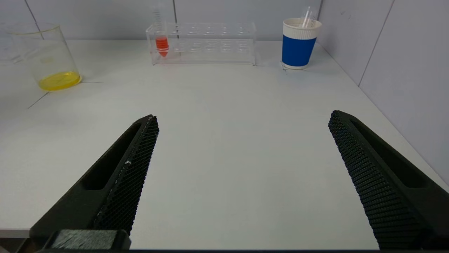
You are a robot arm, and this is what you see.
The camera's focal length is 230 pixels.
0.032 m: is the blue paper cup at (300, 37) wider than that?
yes
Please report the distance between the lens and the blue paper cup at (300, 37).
Roughly 45.2 cm.
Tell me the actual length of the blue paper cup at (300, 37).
It comes to about 11.1 cm.
